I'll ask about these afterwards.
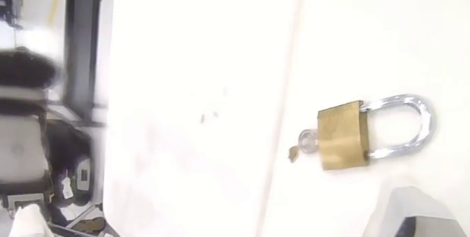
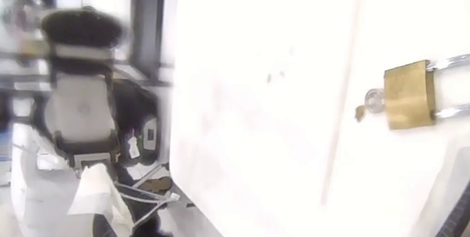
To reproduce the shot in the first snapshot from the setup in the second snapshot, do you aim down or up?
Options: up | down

up

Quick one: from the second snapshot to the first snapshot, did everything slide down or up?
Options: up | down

down

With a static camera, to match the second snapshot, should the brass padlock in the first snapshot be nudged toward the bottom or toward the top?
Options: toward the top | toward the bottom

toward the top

